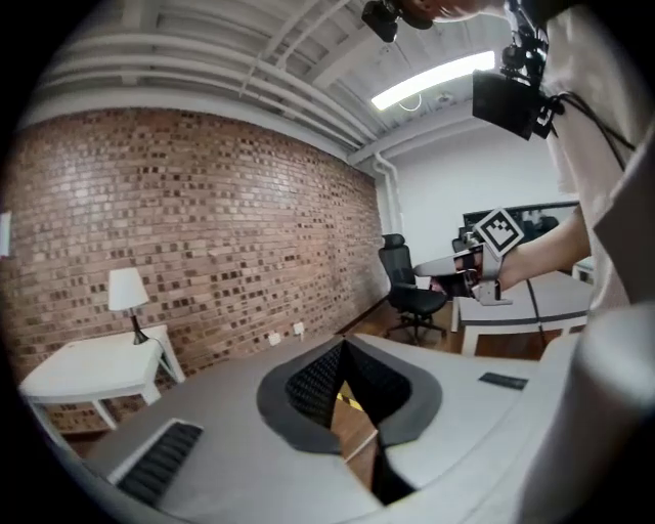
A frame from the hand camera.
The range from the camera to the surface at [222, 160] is 0.91 metres.
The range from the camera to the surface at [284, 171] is 1.31 metres.
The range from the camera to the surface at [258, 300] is 1.09 metres.
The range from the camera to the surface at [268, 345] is 1.10 metres.
